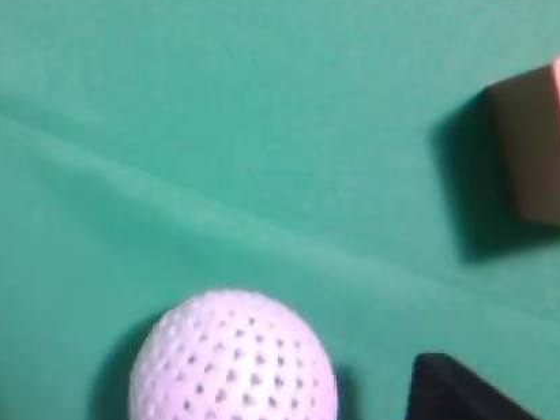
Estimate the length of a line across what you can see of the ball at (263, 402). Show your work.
Actual size ≈ 4.2 cm
Endpoints: (128, 402), (337, 402)
Apparent size = 337 − 128 = 209 px
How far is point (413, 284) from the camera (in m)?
0.163
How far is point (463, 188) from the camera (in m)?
0.160
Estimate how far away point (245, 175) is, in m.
0.166
